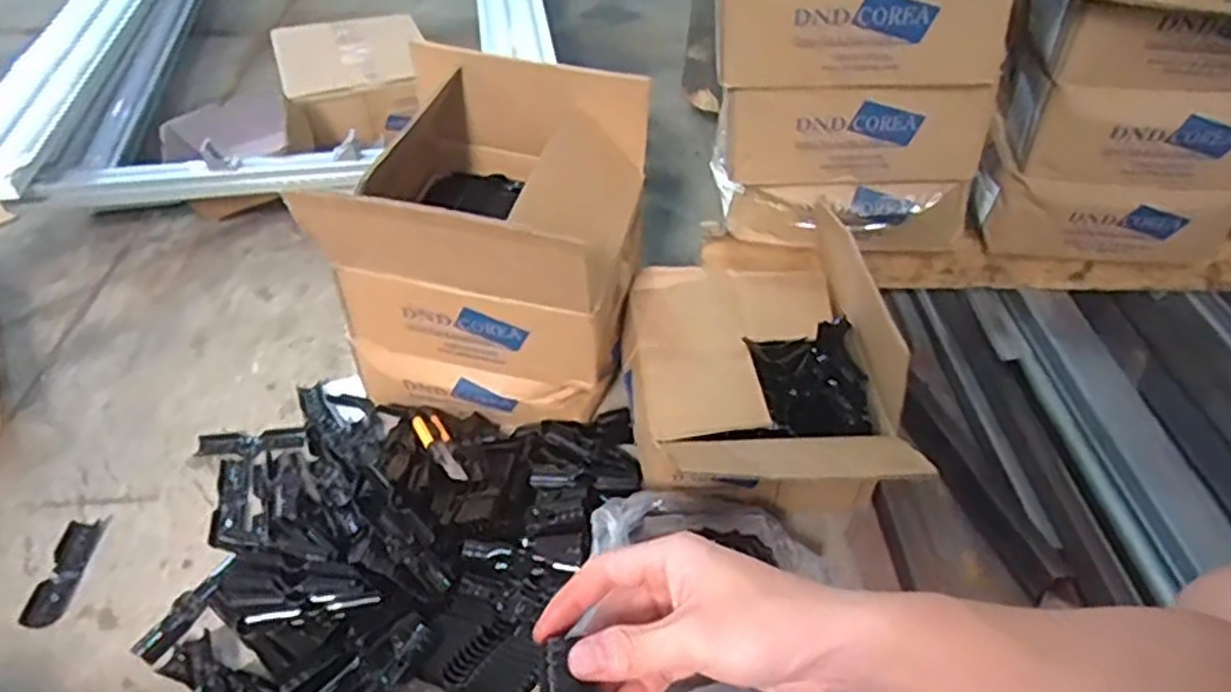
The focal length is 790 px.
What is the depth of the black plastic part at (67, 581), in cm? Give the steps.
Opposite edges: (91, 522), (34, 629)
Physical span ≈ 13.7 cm
Span in the image = √((91 − 34)² + (629 − 522)²) = 121 px
Depth = focal length × physical span ÷ span in the image = 790 × 13.7 ÷ 121 = 89.4 cm
